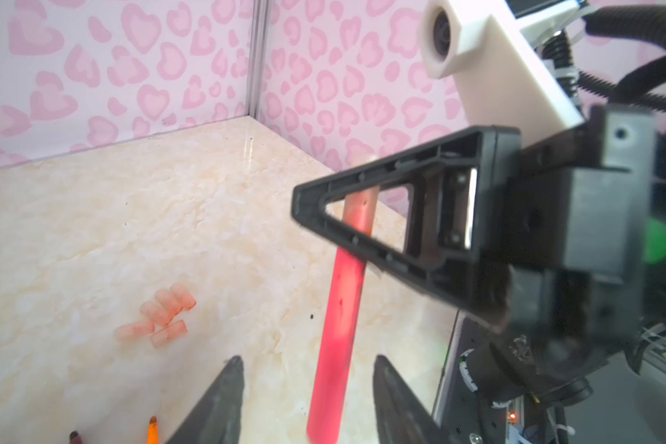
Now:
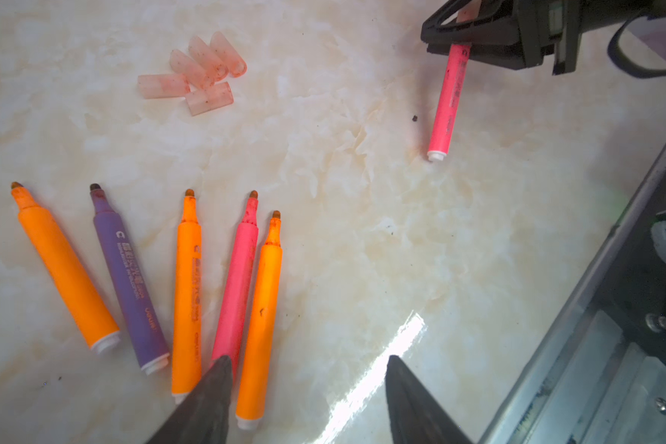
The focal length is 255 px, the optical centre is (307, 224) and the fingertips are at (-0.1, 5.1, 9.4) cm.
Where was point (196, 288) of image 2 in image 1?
out of view
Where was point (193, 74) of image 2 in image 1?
[158, 317]
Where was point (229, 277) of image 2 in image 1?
out of view
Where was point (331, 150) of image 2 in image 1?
[257, 354]
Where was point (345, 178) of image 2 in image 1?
[269, 375]
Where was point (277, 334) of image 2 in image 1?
out of view
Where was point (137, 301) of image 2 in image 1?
out of view
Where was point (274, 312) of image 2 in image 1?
out of view
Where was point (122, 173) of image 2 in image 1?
[95, 412]
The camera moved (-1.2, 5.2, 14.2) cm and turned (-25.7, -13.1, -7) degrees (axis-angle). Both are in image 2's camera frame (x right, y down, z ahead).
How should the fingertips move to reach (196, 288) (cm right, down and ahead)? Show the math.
In image 1: out of view, so can't triangulate
Estimated depth ≈ 15.9 cm
Right of the camera ≈ -6.9 cm
Down from the camera ≈ 3.7 cm
Offset = (right, down, depth) − fingertips = (-6.9, 3.7, 15.9) − (-0.1, 5.1, 9.4) = (-6.8, -1.4, 6.5) cm
Would the fingertips close on that exact spot? no
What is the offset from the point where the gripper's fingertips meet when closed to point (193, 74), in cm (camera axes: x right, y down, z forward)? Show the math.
In image 1: (158, 317)
Lens distortion: small, but non-square pixels can throw off triangulation
Estimated depth ≈ 21.1 cm
Right of the camera ≈ -9.4 cm
Down from the camera ≈ -11.7 cm
Offset = (right, down, depth) − fingertips = (-9.4, -11.7, 21.1) − (-0.1, 5.1, 9.4) = (-9.3, -16.8, 11.7) cm
Would the fingertips close on that exact spot? no
